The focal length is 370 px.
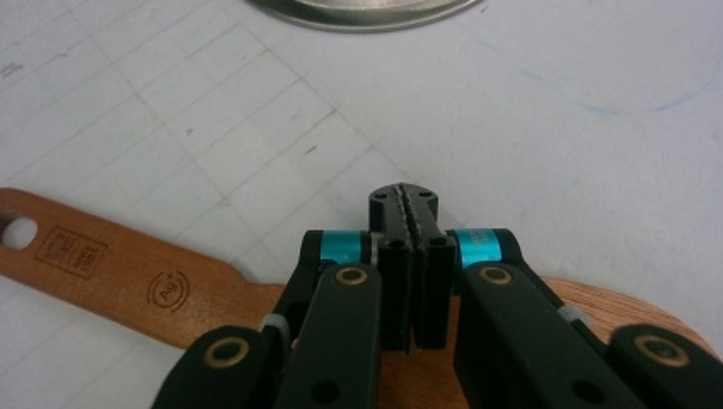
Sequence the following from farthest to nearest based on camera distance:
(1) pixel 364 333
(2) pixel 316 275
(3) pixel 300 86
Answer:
1. (3) pixel 300 86
2. (2) pixel 316 275
3. (1) pixel 364 333

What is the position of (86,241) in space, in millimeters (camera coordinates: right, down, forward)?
(-84, 11, 113)

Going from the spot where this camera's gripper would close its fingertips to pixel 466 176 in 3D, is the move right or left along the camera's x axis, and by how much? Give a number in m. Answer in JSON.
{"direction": "right", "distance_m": 0.025}

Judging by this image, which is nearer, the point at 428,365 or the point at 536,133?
the point at 428,365

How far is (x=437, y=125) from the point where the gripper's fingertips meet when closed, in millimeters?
39

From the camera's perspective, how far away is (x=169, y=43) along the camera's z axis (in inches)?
5.73

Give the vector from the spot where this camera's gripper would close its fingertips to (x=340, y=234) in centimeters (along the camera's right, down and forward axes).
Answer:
(-1.3, 0.0, -3.6)

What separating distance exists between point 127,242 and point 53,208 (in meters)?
0.029

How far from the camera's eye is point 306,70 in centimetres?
13.7

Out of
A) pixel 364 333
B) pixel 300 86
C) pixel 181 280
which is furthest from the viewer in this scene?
pixel 300 86

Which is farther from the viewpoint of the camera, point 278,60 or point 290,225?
point 278,60

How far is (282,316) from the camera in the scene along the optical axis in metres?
0.065

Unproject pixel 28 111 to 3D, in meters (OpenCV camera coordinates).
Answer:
(-0.124, -0.034, 0.137)

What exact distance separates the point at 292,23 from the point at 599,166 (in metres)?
0.122

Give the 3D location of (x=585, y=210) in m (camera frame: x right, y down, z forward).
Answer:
(0.068, 0.002, 0.111)

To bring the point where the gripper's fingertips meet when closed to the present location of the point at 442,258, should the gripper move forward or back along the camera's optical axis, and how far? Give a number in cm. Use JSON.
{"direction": "back", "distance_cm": 4.3}

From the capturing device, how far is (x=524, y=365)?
0.153 feet

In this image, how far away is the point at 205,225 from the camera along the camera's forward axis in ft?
0.382

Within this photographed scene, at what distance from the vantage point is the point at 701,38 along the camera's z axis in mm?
132

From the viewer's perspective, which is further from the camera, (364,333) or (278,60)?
(278,60)

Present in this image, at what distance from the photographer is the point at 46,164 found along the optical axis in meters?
0.128

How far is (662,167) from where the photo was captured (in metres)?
0.115

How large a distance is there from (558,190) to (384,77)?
0.070 metres

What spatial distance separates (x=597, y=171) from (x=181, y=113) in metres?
0.142

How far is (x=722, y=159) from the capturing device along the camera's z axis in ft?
0.378

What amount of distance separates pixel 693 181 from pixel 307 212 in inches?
4.69
